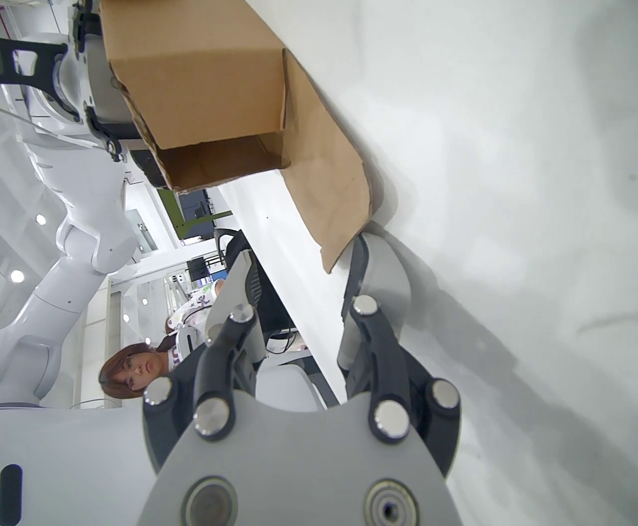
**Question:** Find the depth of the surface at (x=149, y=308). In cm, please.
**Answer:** Maybe 539.4 centimetres.

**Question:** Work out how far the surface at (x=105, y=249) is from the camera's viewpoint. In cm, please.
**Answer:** The depth is 43.1 centimetres.

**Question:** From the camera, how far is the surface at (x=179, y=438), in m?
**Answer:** About 0.055 metres from the camera.

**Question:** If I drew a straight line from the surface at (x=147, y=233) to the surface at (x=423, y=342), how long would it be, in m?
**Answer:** Somewhere around 7.124 metres.

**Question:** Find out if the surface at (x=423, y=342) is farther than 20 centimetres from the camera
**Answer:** No.

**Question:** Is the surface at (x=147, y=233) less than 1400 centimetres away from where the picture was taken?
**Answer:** Yes.

